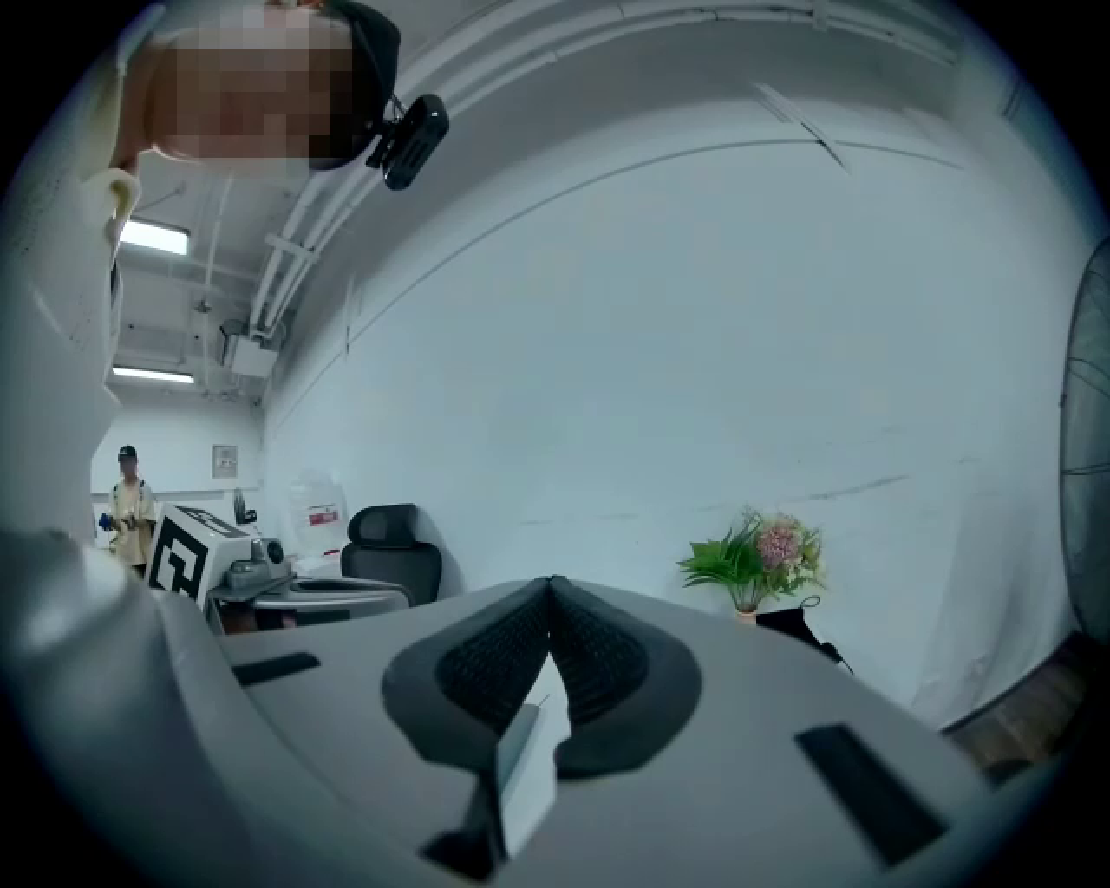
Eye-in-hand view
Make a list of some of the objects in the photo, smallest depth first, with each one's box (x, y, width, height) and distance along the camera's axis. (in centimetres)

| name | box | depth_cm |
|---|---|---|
| green plant with pink flowers | [678, 508, 146, 104] | 34.2 |
| black office chair | [340, 503, 102, 104] | 86.5 |

